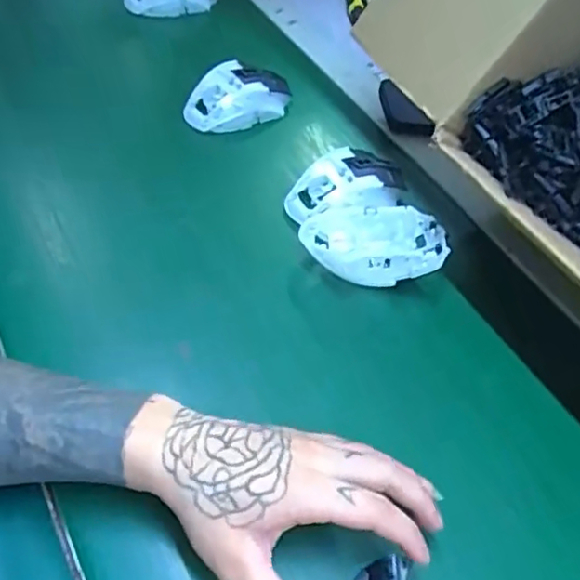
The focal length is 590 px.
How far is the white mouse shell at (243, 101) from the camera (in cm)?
59.1
